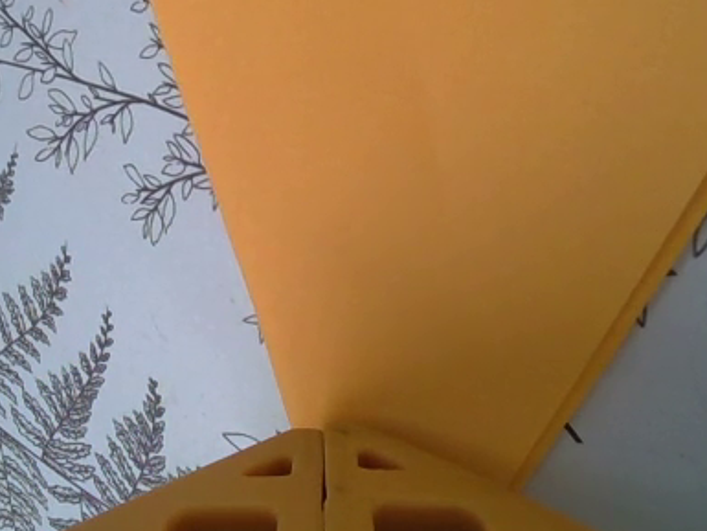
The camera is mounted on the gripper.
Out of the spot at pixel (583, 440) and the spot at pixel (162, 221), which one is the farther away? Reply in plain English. The spot at pixel (162, 221) is the farther one.
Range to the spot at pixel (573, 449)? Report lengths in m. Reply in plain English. I'd say 0.08 metres.
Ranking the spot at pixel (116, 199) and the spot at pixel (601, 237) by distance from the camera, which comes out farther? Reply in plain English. It would be the spot at pixel (116, 199).
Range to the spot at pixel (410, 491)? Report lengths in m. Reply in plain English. 0.08 metres from the camera.
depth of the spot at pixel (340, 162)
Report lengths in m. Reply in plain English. Approximately 0.09 metres.
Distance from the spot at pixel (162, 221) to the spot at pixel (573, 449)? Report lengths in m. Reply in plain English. About 0.06 metres, straight-line.
